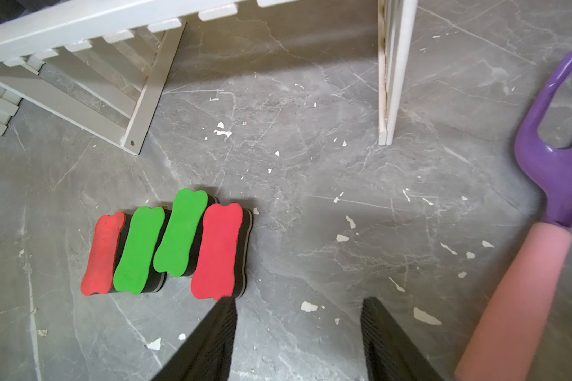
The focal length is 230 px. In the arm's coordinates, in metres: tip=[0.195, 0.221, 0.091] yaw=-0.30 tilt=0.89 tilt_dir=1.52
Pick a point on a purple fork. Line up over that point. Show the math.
Purple fork: pixel (542, 259)
Spot straight below the gripper: (329, 296)
Gap right in the picture ≈ 0.126 m
Gap up in the picture ≈ 0.021 m
Picture right, in the arm's axes = (cos(yaw), sin(yaw)) = (cos(-0.30), sin(-0.30)) = (0.955, -0.296)
Picture up, in the arm's axes = (-sin(yaw), cos(yaw)) = (0.296, 0.955)
Move = gap right * picture right + gap up * picture up = 0.126 * (0.955, -0.296) + 0.021 * (0.296, 0.955) = (0.127, -0.017) m
Goal = tip + move = (0.195, 0.221) + (0.127, -0.017) = (0.322, 0.204) m
Distance to move = sqrt(0.127^2 + (-0.017)^2) = 0.128 m
Lined up to begin with (within 0.02 m)? 0.128 >= 0.02, so no
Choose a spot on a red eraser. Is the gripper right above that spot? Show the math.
Red eraser: pixel (219, 278)
Spot straight below the gripper: (329, 296)
Gap right in the picture ≈ -0.082 m
Gap up in the picture ≈ 0.011 m
Picture right, in the arm's axes = (cos(yaw), sin(yaw)) = (cos(-0.30), sin(-0.30)) = (0.955, -0.296)
Picture up, in the arm's axes = (-sin(yaw), cos(yaw)) = (0.296, 0.955)
Move = gap right * picture right + gap up * picture up = -0.082 * (0.955, -0.296) + 0.011 * (0.296, 0.955) = (-0.075, 0.035) m
Goal = tip + move = (0.195, 0.221) + (-0.075, 0.035) = (0.120, 0.256) m
Distance to move = sqrt((-0.075)^2 + 0.035^2) = 0.083 m
Lined up (within 0.02 m)? 0.083 >= 0.02, so no
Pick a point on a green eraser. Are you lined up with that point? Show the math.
Green eraser: pixel (177, 253)
Spot straight below the gripper: (329, 296)
Gap right in the picture ≈ -0.127 m
Gap up in the picture ≈ 0.029 m
Picture right, in the arm's axes = (cos(yaw), sin(yaw)) = (cos(-0.30), sin(-0.30)) = (0.955, -0.296)
Picture up, in the arm's axes = (-sin(yaw), cos(yaw)) = (0.296, 0.955)
Move = gap right * picture right + gap up * picture up = -0.127 * (0.955, -0.296) + 0.029 * (0.296, 0.955) = (-0.113, 0.065) m
Goal = tip + move = (0.195, 0.221) + (-0.113, 0.065) = (0.082, 0.286) m
Distance to move = sqrt((-0.113)^2 + 0.065^2) = 0.130 m
Lined up (within 0.02 m)? 0.130 >= 0.02, so no
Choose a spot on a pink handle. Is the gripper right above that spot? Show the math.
Pink handle: pixel (502, 345)
Spot straight below the gripper: (329, 296)
Gap right in the picture ≈ 0.095 m
Gap up in the picture ≈ -0.020 m
Picture right, in the arm's axes = (cos(yaw), sin(yaw)) = (cos(-0.30), sin(-0.30)) = (0.955, -0.296)
Picture up, in the arm's axes = (-sin(yaw), cos(yaw)) = (0.296, 0.955)
Move = gap right * picture right + gap up * picture up = 0.095 * (0.955, -0.296) + (-0.020) * (0.296, 0.955) = (0.085, -0.047) m
Goal = tip + move = (0.195, 0.221) + (0.085, -0.047) = (0.280, 0.174) m
Distance to move = sqrt(0.085^2 + (-0.047)^2) = 0.097 m
Lined up (within 0.02 m)? 0.097 >= 0.02, so no
